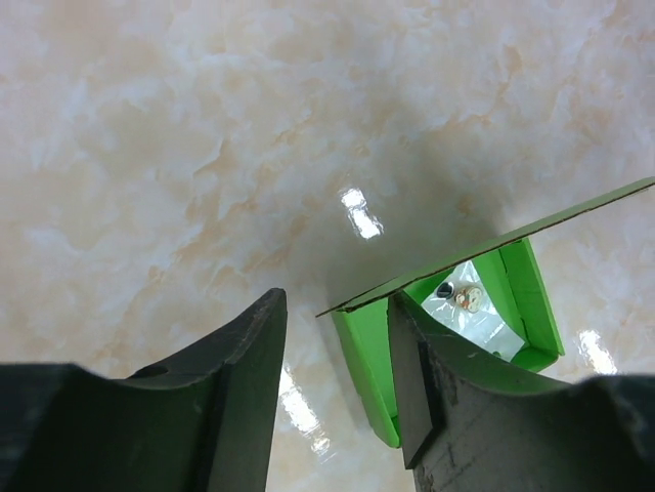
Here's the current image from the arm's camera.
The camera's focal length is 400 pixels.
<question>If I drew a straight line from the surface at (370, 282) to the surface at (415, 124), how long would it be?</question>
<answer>4.1 inches</answer>
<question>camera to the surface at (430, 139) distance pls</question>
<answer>10.1 inches</answer>
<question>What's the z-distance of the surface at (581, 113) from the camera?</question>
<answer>11.5 inches</answer>
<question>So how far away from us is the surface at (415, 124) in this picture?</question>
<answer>10.0 inches</answer>
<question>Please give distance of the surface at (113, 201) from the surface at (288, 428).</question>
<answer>6.2 inches</answer>
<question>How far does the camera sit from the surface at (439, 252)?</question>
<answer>10.1 inches</answer>
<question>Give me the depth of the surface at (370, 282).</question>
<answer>9.6 inches</answer>
